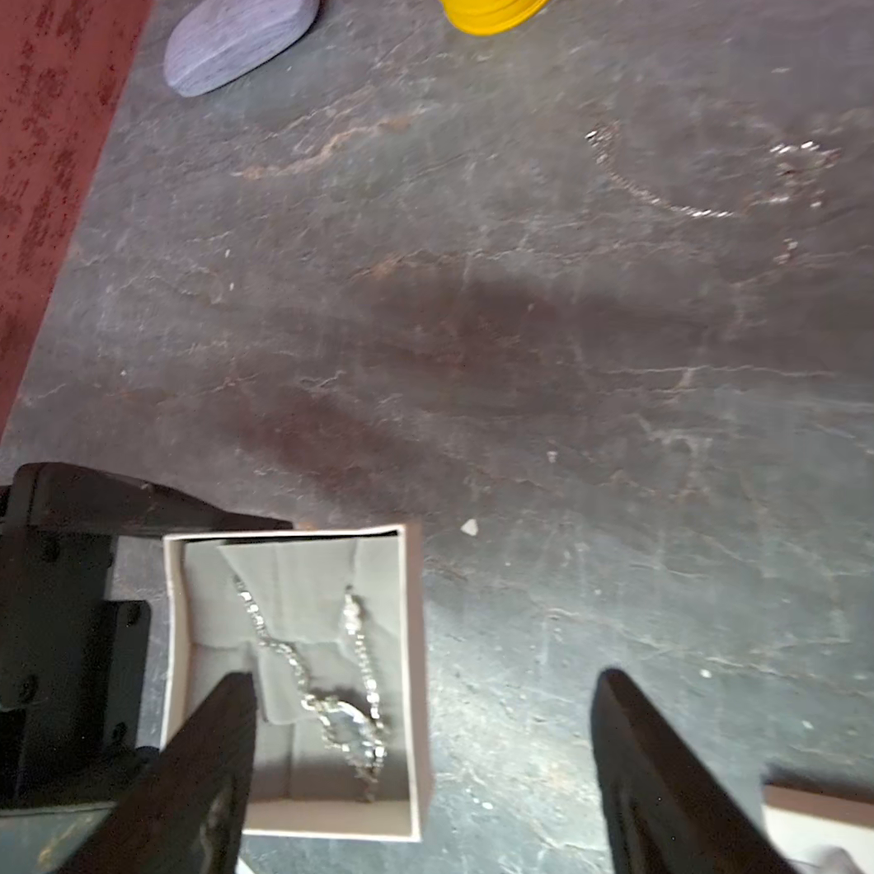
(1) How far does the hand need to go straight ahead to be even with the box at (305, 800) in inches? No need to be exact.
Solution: 1
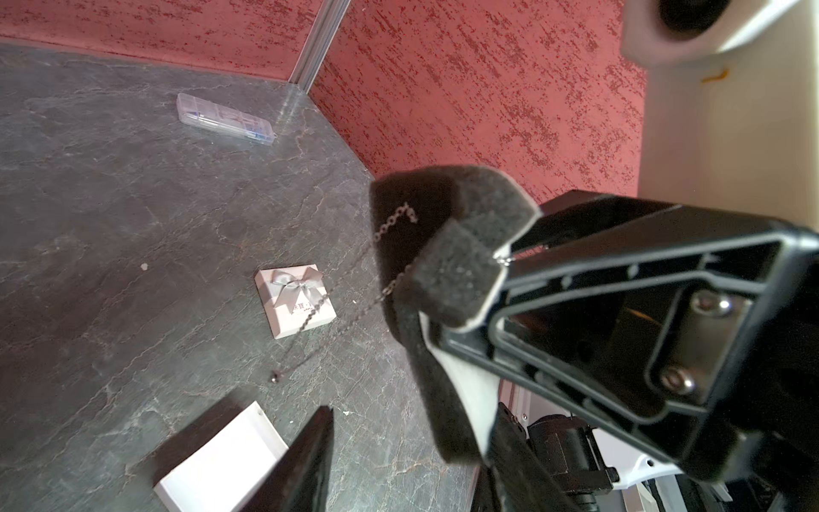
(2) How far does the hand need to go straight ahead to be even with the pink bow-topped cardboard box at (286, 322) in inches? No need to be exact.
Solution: 7
